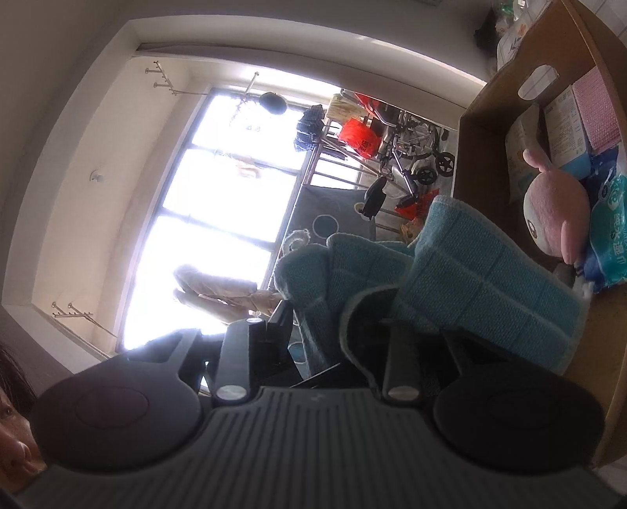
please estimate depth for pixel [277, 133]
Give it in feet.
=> 9.3 feet
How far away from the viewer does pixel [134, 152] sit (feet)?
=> 8.2 feet
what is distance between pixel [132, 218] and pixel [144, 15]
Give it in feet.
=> 6.6 feet
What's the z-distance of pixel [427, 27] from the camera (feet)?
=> 4.4 feet
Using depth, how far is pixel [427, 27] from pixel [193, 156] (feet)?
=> 8.2 feet
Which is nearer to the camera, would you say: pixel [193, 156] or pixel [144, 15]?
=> pixel [144, 15]
